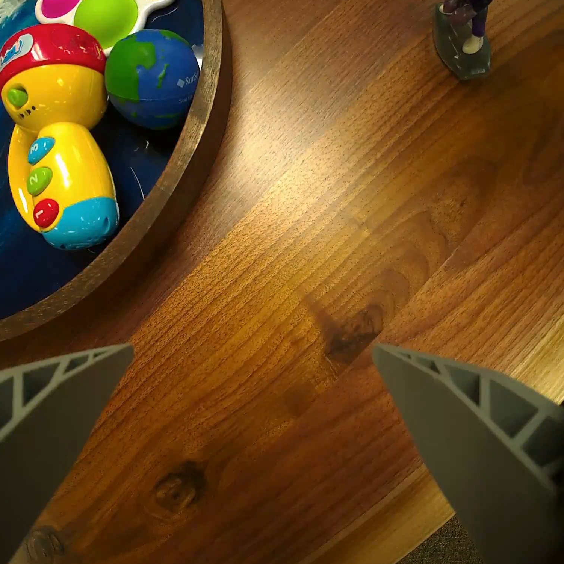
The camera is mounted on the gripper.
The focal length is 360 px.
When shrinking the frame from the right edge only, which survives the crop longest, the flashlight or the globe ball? The flashlight
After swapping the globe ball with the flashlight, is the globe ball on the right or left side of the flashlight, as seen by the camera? Left
